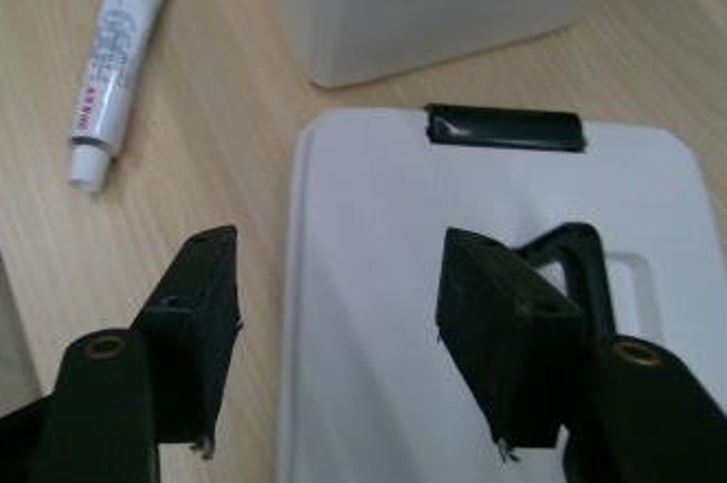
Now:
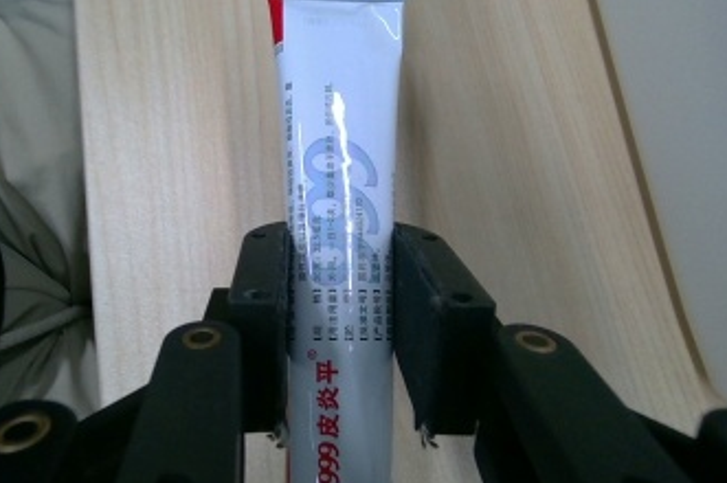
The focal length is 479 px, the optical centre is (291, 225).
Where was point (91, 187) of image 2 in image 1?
out of view
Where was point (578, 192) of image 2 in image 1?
[243, 9]
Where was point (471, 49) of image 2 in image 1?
out of view
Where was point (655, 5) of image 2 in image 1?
out of view
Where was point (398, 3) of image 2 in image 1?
out of view
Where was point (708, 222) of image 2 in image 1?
out of view
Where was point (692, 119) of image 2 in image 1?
out of view
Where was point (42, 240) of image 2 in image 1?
out of view
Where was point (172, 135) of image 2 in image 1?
out of view
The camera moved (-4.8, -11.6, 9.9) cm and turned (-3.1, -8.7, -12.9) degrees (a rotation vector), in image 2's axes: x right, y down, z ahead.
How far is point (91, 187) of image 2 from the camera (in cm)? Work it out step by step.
Match in image 1: out of view, so can't triangulate
Depth by eye ~ 14.8 cm
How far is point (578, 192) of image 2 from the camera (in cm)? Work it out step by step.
Match in image 1: (243, 9)
Lens distortion: small
Without the rotation = (243, 9) rotated by (3.1, 8.7, 12.9) degrees = (369, -21)
Shift in y = -21 - 192 = -213 px
Pixels from centre = -21 - 225 = -246 px
Depth = (focal length * move down - pixels from centre * move ahead) / shift = (479 * (-11.6) - (-246) * 9.9) / (-213) = (-5556.4 - (-2435.4)) / (-213) = -3121 / (-213) = 14.7 cm
